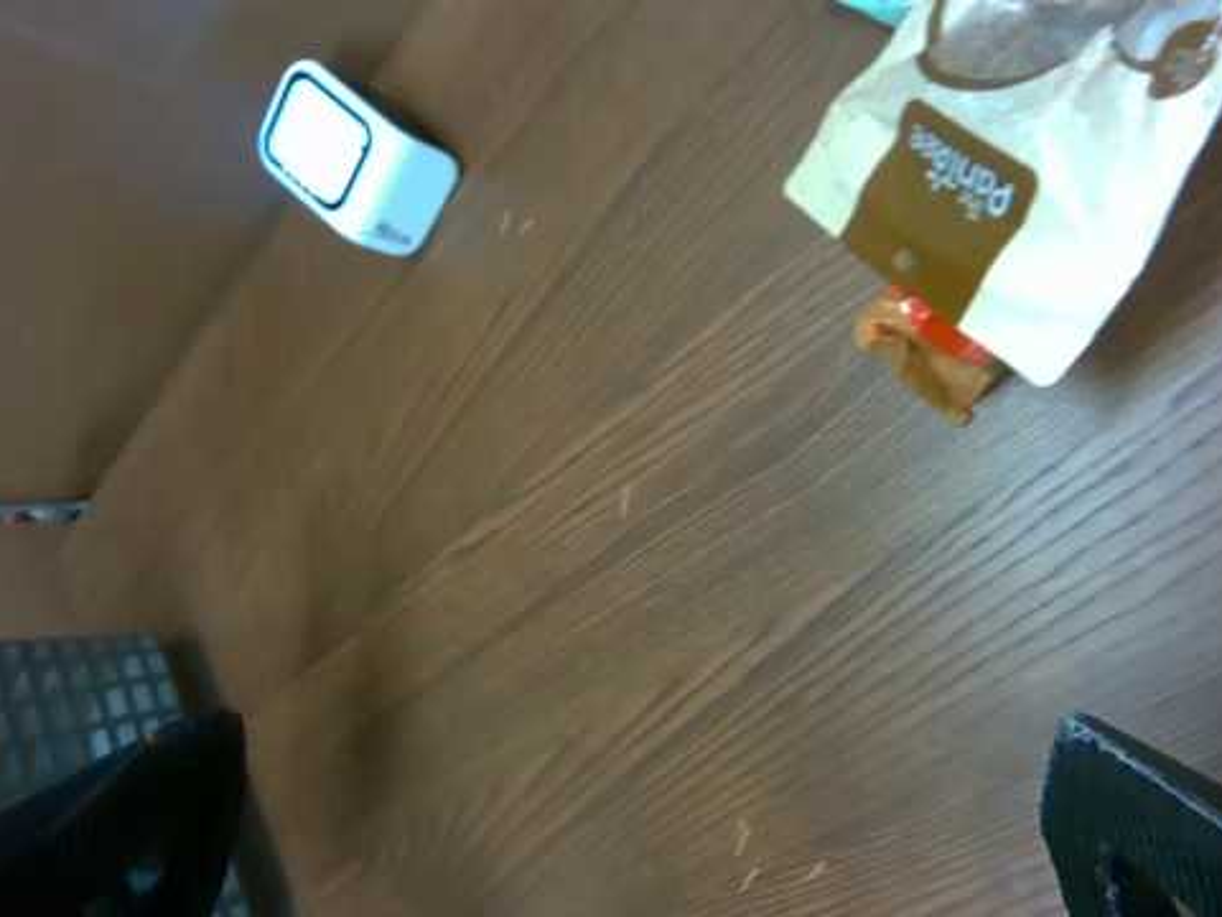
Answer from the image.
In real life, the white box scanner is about 14 centimetres long.
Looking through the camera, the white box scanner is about 59 centimetres away.
